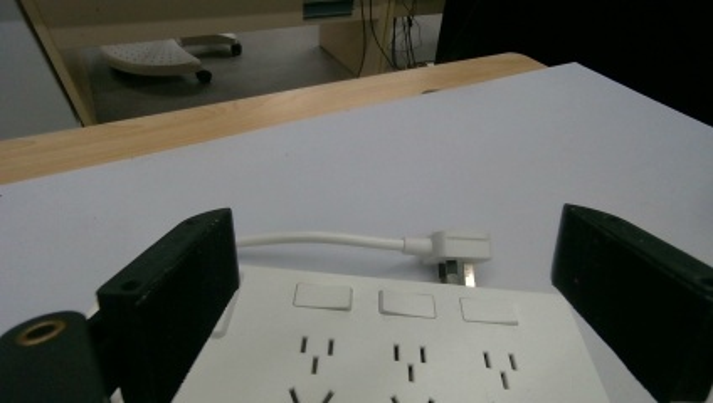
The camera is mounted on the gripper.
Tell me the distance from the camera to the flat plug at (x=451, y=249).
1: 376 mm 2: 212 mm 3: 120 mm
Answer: 2: 212 mm
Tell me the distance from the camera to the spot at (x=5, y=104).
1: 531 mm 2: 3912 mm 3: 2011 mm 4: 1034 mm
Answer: 4: 1034 mm
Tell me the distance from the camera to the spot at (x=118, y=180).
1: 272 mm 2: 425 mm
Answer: 1: 272 mm
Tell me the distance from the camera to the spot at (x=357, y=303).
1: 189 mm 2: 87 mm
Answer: 1: 189 mm
